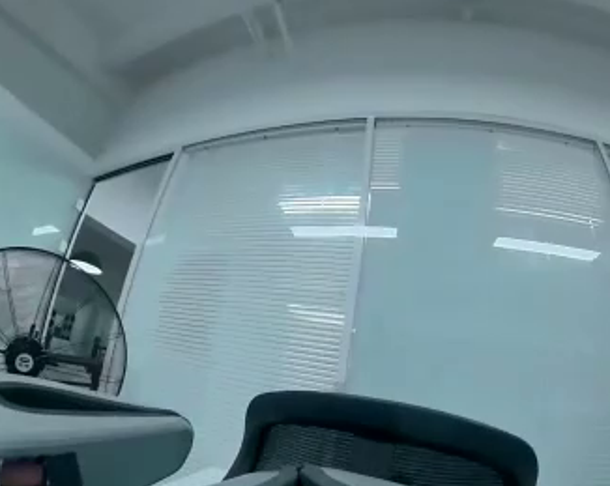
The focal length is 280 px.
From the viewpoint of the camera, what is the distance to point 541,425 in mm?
605

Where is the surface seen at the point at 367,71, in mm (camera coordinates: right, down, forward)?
(344, -972, 1554)

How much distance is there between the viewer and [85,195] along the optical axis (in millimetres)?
1834

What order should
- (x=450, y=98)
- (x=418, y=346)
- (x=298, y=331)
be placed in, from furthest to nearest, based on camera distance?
(x=450, y=98) > (x=298, y=331) > (x=418, y=346)

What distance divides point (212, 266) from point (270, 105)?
38.63 inches

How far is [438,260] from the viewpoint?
0.96 m

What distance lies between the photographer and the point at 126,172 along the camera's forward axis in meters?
1.84

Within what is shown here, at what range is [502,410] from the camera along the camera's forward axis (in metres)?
0.67

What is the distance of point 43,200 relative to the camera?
1545 mm

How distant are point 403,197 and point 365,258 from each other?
30.5 centimetres

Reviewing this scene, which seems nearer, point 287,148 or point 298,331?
point 298,331

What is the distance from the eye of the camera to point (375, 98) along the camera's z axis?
1.43 m

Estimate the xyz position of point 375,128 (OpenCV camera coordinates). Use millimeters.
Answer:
(324, -548, 1339)

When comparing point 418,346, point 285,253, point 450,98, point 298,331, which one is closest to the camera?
point 418,346

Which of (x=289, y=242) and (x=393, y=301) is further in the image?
(x=289, y=242)

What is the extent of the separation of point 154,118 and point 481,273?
2.25 m

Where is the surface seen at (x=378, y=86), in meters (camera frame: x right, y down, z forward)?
(0.380, -0.834, 1.467)

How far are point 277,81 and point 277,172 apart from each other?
752 millimetres

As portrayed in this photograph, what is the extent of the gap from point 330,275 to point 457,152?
770 mm

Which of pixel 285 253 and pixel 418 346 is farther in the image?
pixel 285 253

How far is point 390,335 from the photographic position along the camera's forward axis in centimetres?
88.1

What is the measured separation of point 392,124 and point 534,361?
3.752 ft

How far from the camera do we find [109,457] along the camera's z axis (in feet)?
0.21
